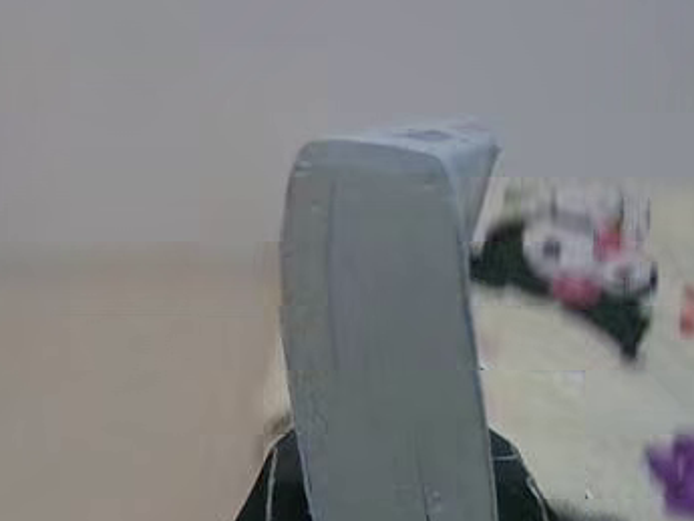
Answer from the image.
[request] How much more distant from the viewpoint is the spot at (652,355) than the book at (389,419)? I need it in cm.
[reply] 49.6 cm
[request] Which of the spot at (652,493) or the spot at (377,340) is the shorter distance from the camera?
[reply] The spot at (377,340)
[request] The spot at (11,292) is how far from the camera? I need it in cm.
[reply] 78.1 cm
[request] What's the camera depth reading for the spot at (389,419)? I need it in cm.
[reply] 6.7 cm
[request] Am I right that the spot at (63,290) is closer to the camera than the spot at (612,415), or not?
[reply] No
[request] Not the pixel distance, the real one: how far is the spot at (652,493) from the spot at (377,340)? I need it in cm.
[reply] 40.4 cm
